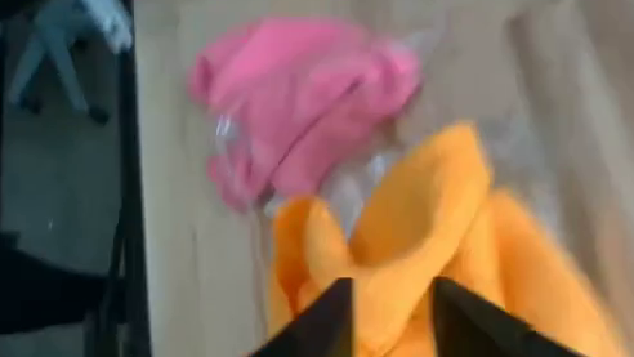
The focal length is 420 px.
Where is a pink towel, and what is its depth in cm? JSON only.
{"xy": [308, 80], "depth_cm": 31.8}
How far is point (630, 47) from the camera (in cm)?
25.9
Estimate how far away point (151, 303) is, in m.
0.333
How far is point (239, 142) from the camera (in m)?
0.336
